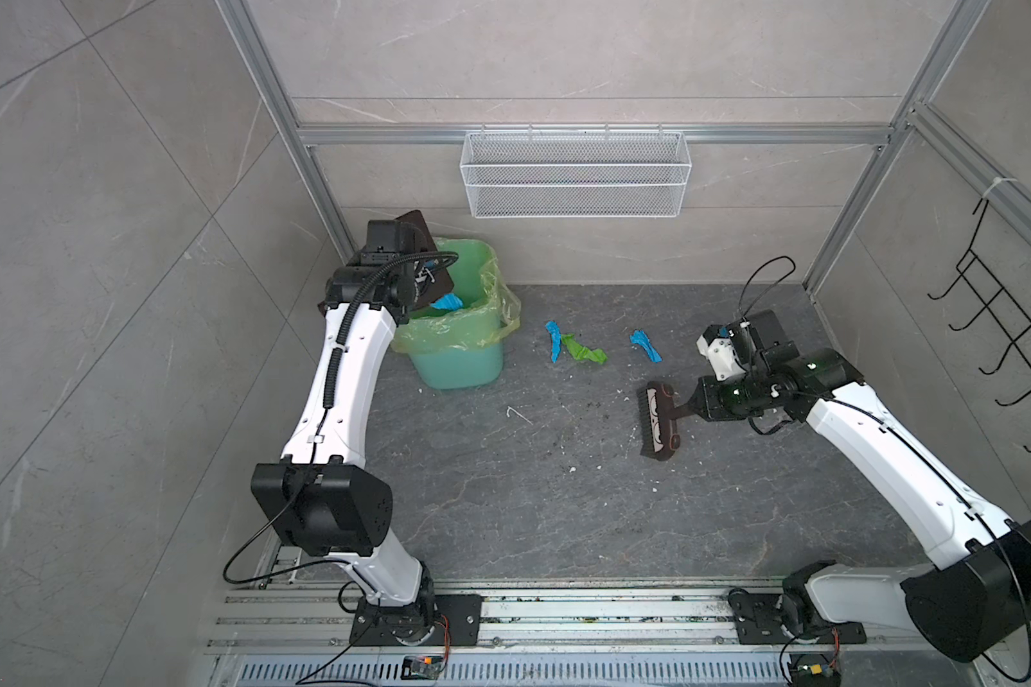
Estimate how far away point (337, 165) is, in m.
1.008
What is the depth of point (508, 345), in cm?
110.8
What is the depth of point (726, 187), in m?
1.050
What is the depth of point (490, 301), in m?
0.846
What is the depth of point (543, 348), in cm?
110.6
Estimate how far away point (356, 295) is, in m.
0.513
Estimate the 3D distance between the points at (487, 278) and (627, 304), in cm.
44.7
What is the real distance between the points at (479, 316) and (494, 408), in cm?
26.2
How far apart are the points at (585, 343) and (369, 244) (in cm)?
61.8
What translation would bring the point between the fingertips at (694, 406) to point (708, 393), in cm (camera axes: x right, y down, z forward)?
-0.6, -3.5, -10.3
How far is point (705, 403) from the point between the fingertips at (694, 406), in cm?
11.0
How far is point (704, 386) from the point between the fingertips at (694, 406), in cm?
11.2
